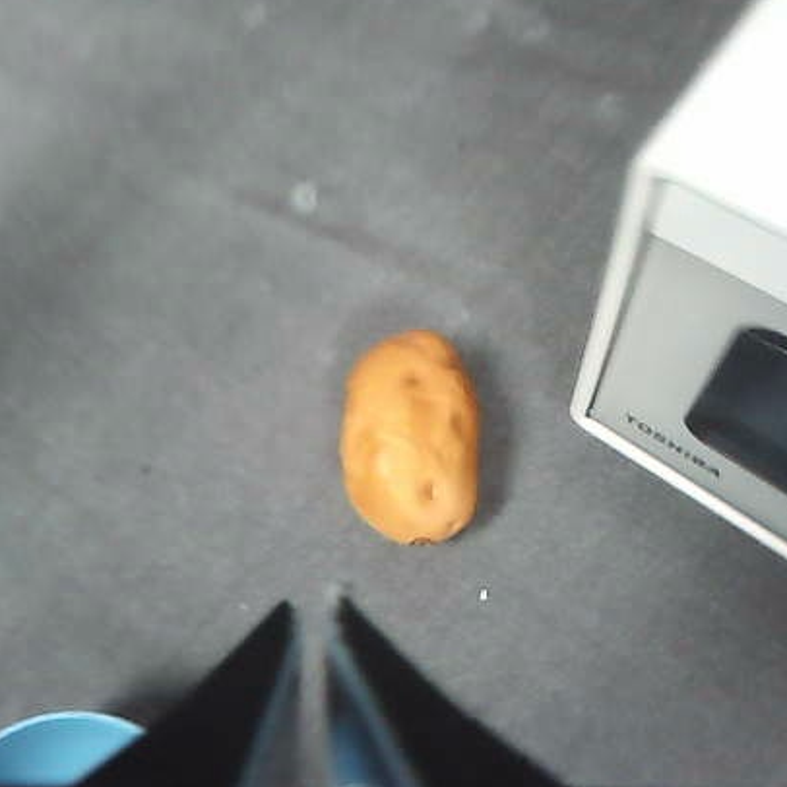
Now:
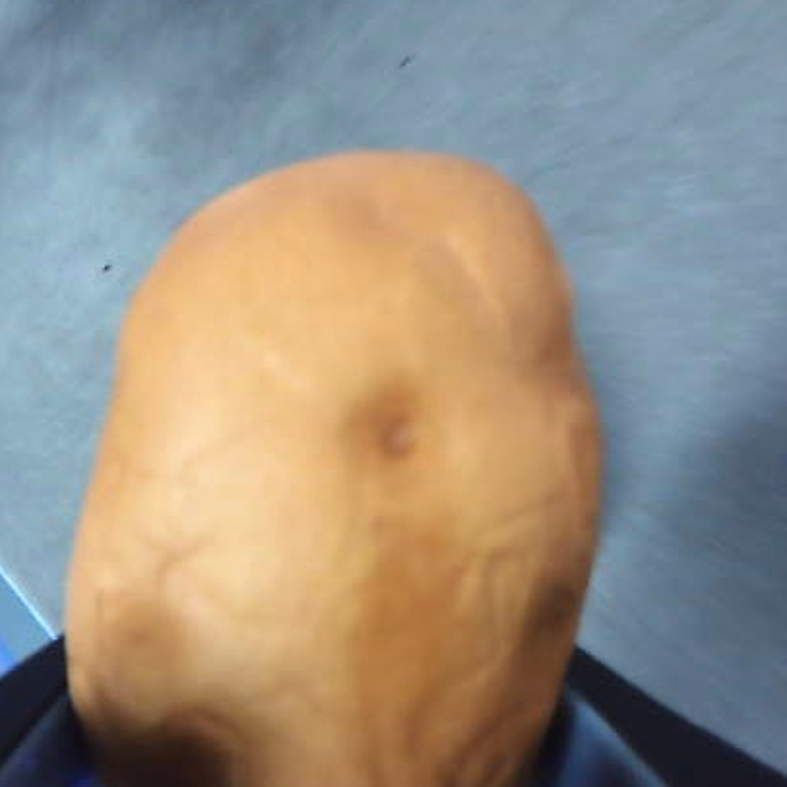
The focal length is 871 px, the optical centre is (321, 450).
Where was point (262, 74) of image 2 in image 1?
[25, 480]
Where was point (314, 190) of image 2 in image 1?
moved
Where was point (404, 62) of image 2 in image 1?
[142, 471]
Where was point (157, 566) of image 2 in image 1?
moved
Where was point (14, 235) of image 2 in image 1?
out of view
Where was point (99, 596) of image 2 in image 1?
moved
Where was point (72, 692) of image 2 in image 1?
on the gripper
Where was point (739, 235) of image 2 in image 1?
[400, 622]
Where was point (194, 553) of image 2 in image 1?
moved
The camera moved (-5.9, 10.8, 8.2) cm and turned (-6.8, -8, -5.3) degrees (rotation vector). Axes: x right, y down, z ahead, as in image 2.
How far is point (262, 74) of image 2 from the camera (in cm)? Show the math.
Same point in image 1: (25, 480)
Lens distortion: small
Without the rotation = (25, 480) rotated by (6.8, 8, 5.3) degrees = (158, 356)
Shift in y = 356 - 74 = 282 px
Pixels from centre = 356 - 450 = -94 px
Depth = (focal length · move down - pixels from centre · move ahead) / shift = (871 · 10.8 - (-94) · 8.2) / 282 = (9406.8 - (-770.8)) / 282 = 10177.6 / 282 = 36.1 cm
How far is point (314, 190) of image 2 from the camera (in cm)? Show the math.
Same point in image 1: it moved, so can't triangulate
Depth ≈ 8.7 cm
